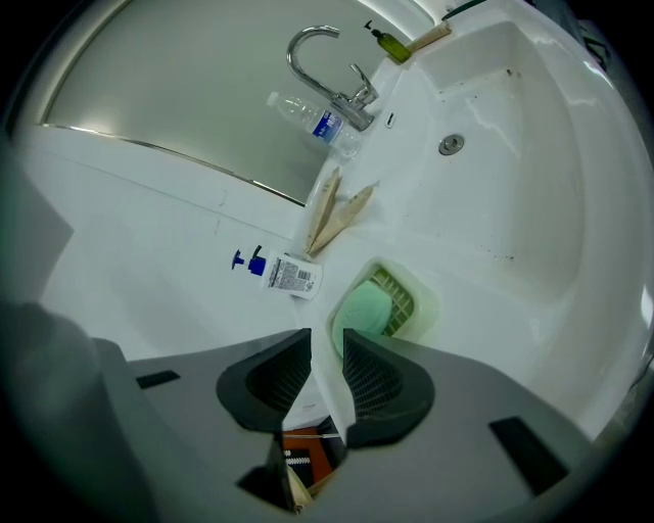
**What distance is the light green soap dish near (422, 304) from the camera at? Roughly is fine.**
Roughly 0.11 metres from the viewpoint.

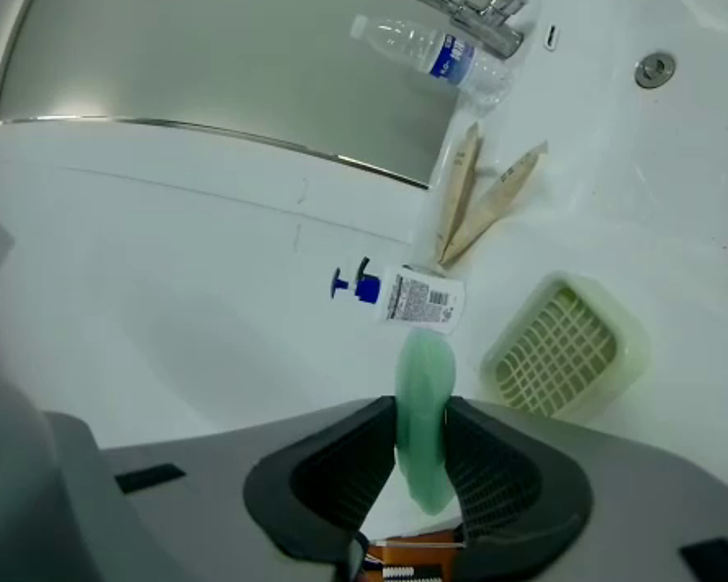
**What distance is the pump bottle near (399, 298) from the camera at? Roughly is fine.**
Roughly 0.28 metres from the viewpoint.

